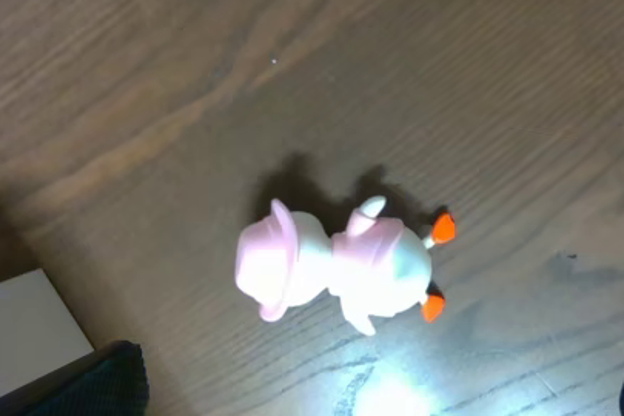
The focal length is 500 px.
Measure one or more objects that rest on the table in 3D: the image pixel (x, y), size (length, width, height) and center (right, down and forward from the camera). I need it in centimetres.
pink and white figurine: [375, 267]; [11.3, 7.1, 5.2]; [2.1, 3.0, 27.9] cm

